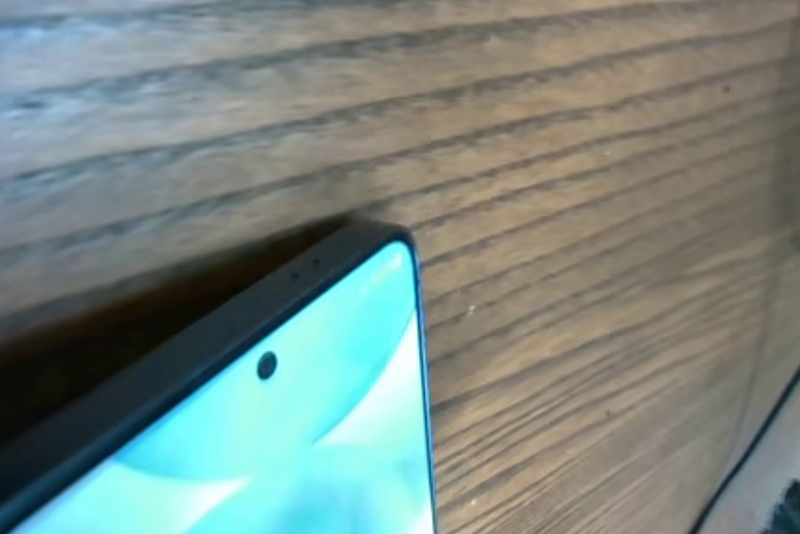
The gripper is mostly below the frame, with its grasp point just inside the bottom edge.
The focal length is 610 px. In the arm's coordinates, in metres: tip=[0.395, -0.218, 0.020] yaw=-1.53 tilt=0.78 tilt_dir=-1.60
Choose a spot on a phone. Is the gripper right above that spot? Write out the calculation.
Phone: pixel (206, 516)
Where the gripper would land: (404, 462)
Gap right in the picture ≈ -0.035 m
Gap up in the picture ≈ 0.021 m, ignoring height (the point only appears below the landing spot because of the viewpoint)
Picture right, in the arm's axes = (cos(yaw), sin(yaw)) = (cos(-1.53), sin(-1.53)) = (0.041, -0.999)
Picture up, in the arm's axes = (-sin(yaw), cos(yaw)) = (0.999, 0.041)
Move = gap right * picture right + gap up * picture up = -0.035 * (0.041, -0.999) + 0.021 * (0.999, 0.041) = (0.020, 0.036) m
New position = tip + move = (0.395, -0.218) + (0.020, 0.036) = (0.415, -0.182) m
Length of the move = sqrt(0.020^2 + 0.036^2) = 0.041 m
Lined up (within 0.02 m)? 0.041 >= 0.02, so no
